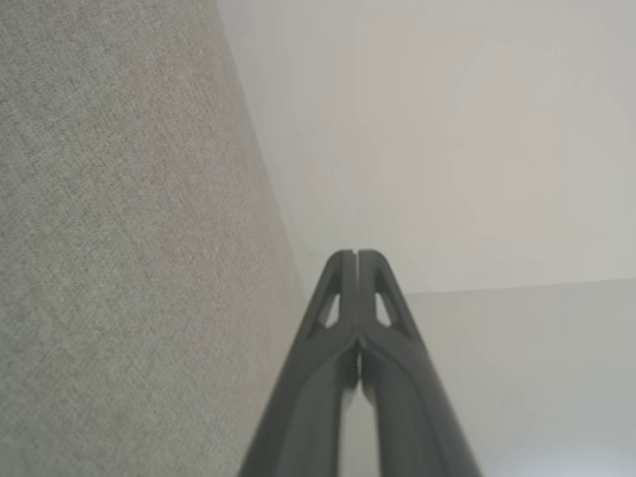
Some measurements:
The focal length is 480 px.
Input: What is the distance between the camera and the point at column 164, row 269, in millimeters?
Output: The point at column 164, row 269 sits about 241 mm away.
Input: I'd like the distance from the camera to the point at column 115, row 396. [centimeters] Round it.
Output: Roughly 21 cm from the viewpoint.
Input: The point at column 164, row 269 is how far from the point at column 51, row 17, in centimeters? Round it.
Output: I'd say 12 cm.
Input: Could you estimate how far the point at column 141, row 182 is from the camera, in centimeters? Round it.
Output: Estimated at 23 cm.
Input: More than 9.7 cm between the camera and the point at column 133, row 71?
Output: Yes.
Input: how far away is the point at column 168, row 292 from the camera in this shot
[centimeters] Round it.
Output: Approximately 24 cm.
